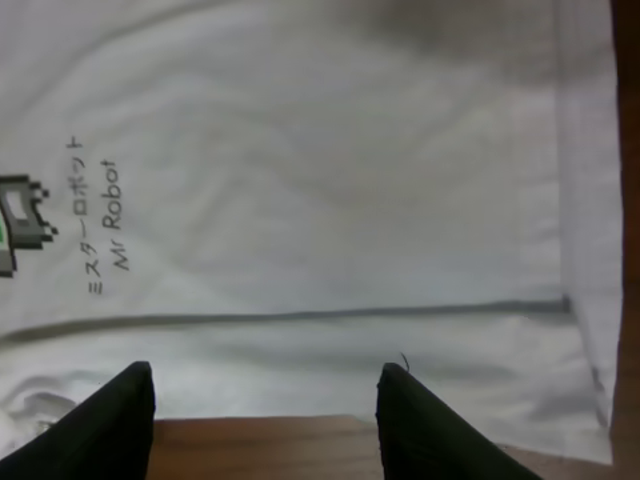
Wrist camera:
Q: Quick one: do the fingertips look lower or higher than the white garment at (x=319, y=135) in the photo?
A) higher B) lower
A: B
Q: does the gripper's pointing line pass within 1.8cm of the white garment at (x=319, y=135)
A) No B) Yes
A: A
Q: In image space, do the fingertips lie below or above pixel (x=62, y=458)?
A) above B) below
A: A
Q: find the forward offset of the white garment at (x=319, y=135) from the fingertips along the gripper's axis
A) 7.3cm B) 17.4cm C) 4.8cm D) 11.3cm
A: B
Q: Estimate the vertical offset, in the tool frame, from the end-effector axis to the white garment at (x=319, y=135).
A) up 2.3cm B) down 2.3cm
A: A
